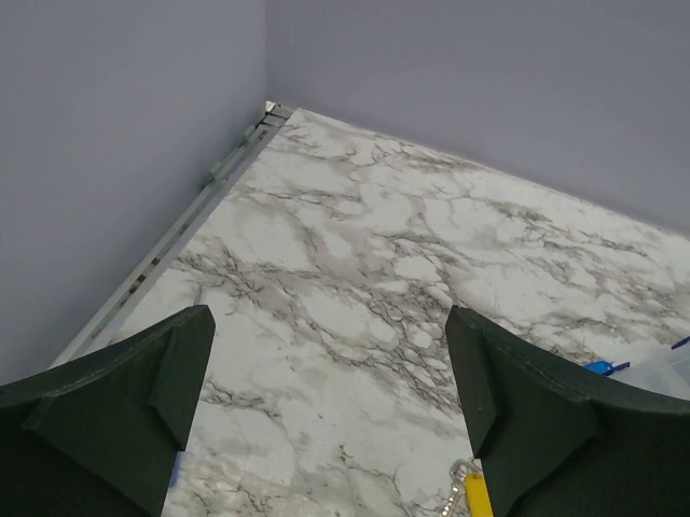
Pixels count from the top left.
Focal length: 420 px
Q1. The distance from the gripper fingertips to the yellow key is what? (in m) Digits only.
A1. 0.309

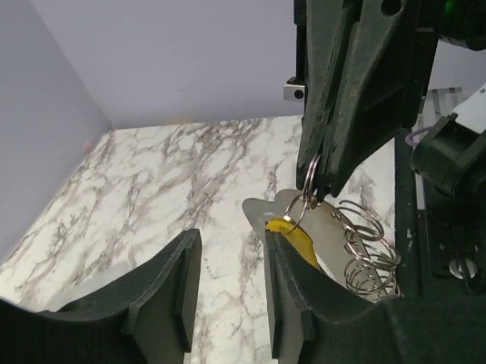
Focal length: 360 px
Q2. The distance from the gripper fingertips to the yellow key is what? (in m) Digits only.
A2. 0.028

